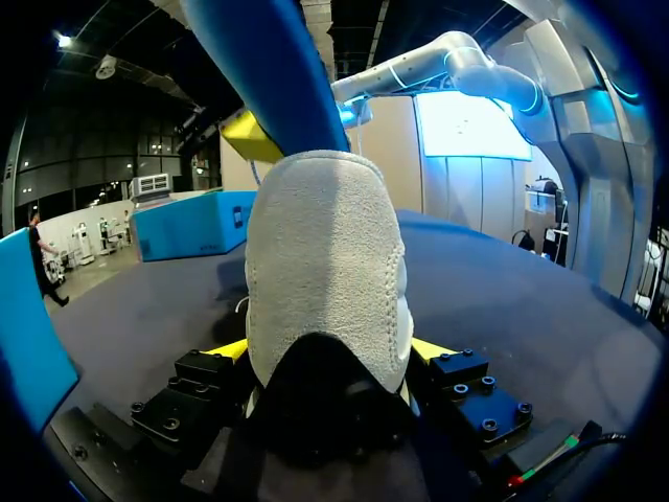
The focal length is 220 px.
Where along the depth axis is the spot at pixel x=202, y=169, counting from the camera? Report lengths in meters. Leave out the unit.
5.075
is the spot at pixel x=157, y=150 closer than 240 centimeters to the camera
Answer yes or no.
No.
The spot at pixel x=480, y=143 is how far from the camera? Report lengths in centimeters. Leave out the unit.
142.0
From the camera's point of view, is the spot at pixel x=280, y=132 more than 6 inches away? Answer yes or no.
No.
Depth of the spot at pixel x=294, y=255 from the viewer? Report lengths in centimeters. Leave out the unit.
7.3
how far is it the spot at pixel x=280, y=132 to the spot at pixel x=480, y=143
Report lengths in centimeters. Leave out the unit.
208.7
